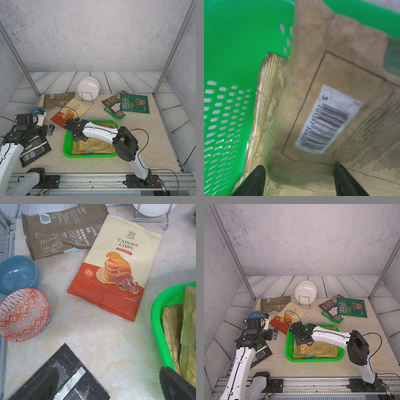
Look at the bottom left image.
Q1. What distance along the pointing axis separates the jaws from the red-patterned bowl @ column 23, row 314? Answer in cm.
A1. Approximately 17.3 cm.

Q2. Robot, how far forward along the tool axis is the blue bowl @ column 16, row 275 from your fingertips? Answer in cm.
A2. Approximately 25.5 cm.

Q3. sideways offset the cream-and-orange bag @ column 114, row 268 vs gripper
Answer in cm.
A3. Right by 2.8 cm.

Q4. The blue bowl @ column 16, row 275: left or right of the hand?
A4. Left.

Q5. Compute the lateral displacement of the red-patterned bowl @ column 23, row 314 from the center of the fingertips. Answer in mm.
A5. Left by 204 mm.

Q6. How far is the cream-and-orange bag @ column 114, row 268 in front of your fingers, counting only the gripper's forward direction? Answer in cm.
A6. Approximately 26.4 cm.

